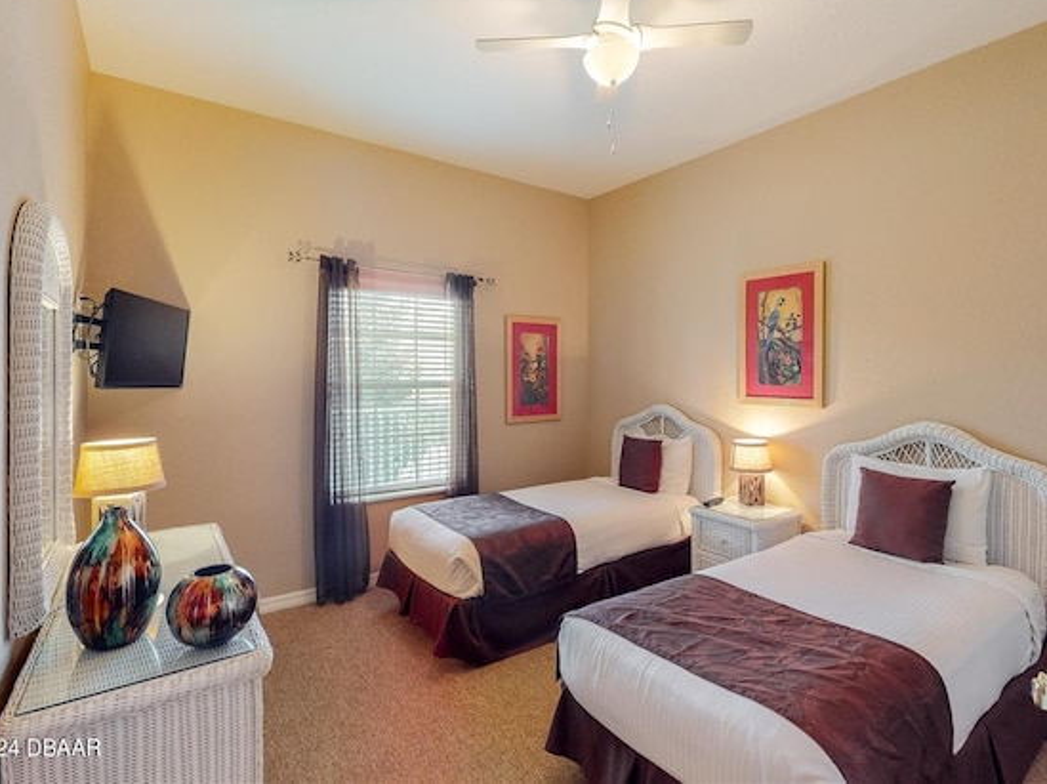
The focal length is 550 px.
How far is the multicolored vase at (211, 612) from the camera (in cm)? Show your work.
Endpoints: (165, 606), (257, 606)
Real span: about 23.5 cm
Span in the image = 257 - 165 = 92 px
Depth = focal length * real span / span in the image = 550 * 23.5 / 92 = 140.5 cm
